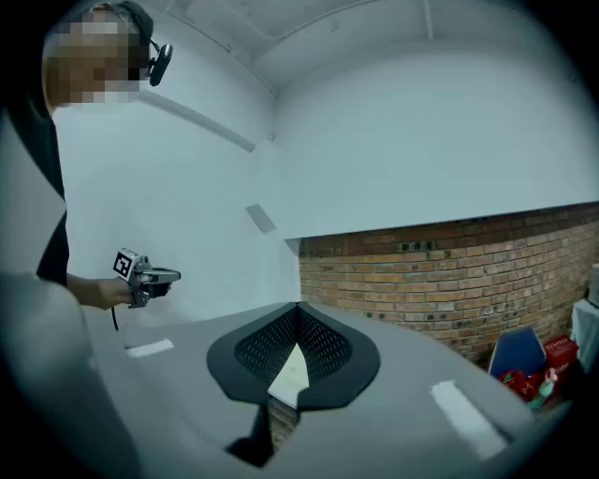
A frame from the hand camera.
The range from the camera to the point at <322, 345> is 3 inches.
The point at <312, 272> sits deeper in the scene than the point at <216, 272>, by 11 inches.
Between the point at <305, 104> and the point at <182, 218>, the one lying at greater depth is the point at <305, 104>.
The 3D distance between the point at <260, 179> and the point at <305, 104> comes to 32 inches.
